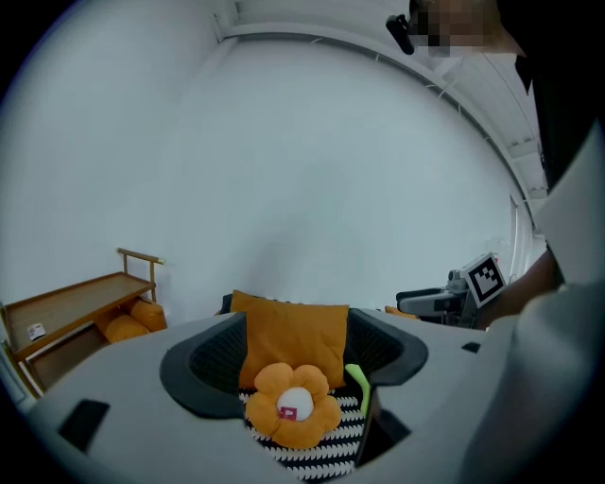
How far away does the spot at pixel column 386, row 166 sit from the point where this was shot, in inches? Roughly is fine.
26
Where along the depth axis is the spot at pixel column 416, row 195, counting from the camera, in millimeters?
680
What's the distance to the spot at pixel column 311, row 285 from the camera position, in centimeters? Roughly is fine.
66
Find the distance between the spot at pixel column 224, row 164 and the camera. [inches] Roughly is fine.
23
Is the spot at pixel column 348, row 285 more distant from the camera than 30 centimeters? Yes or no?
Yes
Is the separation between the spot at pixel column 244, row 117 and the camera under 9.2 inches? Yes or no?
No
